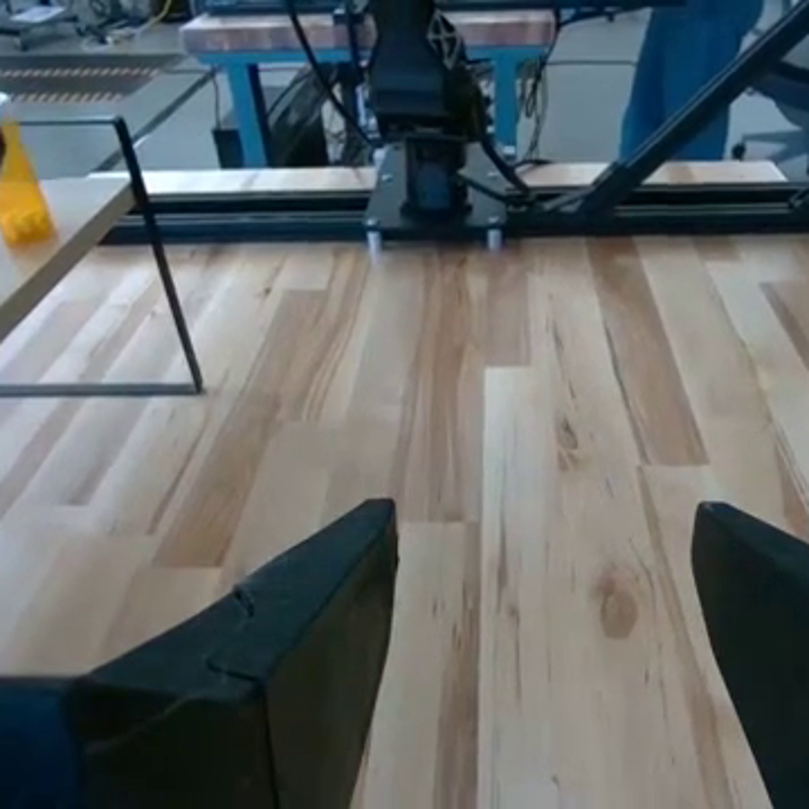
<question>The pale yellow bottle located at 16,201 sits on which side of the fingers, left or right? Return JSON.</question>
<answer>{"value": "left"}</answer>
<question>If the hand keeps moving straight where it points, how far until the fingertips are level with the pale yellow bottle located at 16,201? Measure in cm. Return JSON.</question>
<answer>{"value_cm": 25.1}</answer>
